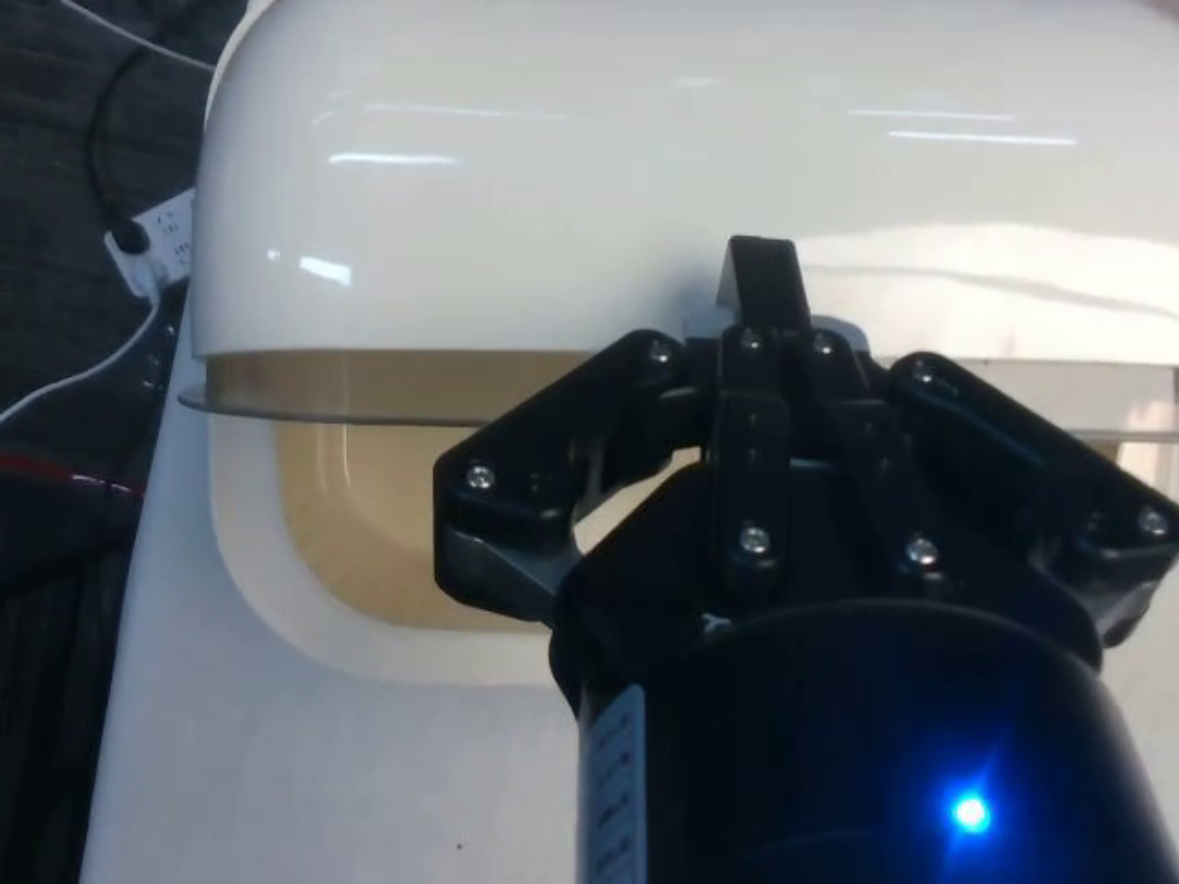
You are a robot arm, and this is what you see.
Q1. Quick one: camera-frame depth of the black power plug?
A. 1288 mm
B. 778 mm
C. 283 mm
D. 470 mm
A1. A

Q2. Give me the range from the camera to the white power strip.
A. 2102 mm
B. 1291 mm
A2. B

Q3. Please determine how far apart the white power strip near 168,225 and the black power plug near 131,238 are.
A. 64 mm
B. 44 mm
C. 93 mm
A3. B

